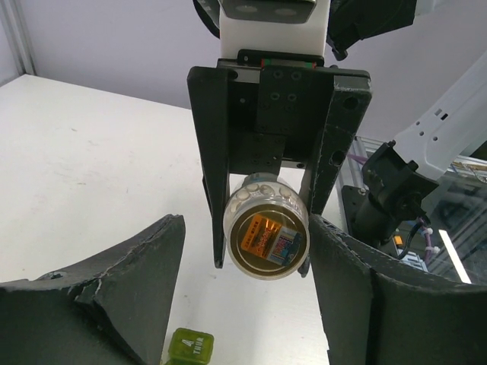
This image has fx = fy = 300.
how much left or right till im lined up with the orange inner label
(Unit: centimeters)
Right 0.9 cm
